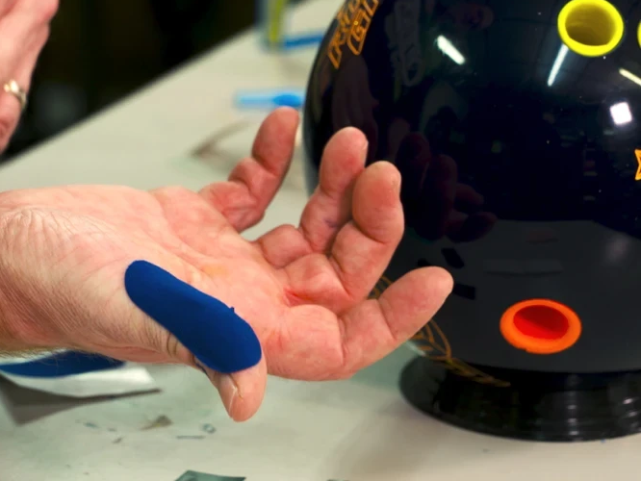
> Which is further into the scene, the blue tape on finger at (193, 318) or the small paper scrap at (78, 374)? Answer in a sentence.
My answer is the small paper scrap.
